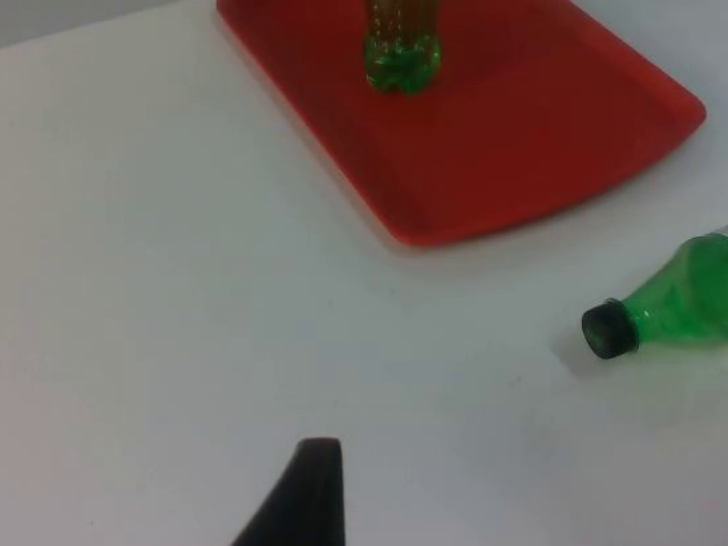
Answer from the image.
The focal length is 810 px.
Operator: please estimate depth for pixel (401, 464)
[1] 26 centimetres
[2] 43 centimetres
Robot: [2] 43 centimetres
Operator: What's the depth to pixel (330, 128)?
[1] 61 centimetres
[2] 130 centimetres
Robot: [1] 61 centimetres
Operator: Which object lies further away from the lens, pixel (420, 122) or pixel (485, 385)?
[1] pixel (420, 122)
[2] pixel (485, 385)
Robot: [1] pixel (420, 122)
